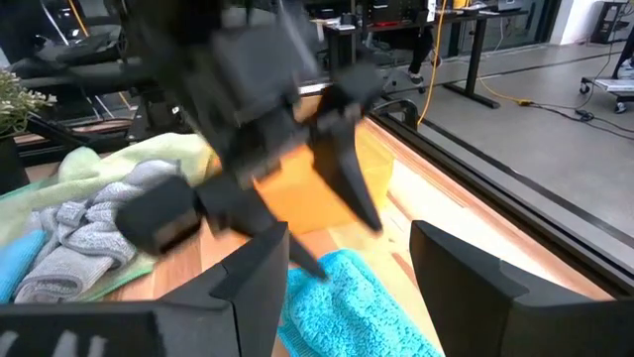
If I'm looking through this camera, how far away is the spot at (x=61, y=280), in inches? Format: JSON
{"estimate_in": 10.4}
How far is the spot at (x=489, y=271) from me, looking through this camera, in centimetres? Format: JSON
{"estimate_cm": 7.0}
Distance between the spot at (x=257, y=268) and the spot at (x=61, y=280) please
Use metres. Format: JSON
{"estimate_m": 0.289}
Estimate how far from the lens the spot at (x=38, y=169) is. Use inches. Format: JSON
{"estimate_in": 19.7}
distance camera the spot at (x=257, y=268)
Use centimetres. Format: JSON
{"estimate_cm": 7.1}
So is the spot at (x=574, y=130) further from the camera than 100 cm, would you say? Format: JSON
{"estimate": true}
